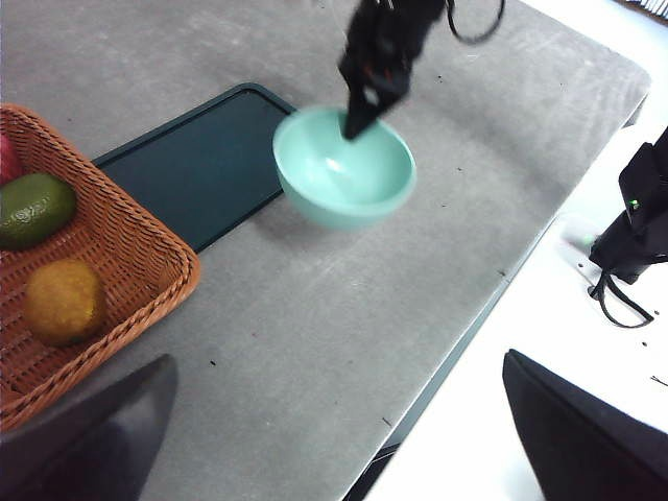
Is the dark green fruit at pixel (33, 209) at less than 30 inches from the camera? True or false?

true

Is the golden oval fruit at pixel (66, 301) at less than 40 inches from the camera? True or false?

true

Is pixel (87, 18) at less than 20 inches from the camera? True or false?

false

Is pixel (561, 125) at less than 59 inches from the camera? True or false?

true

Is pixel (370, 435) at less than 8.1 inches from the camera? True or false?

false

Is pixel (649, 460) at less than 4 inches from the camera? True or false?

true

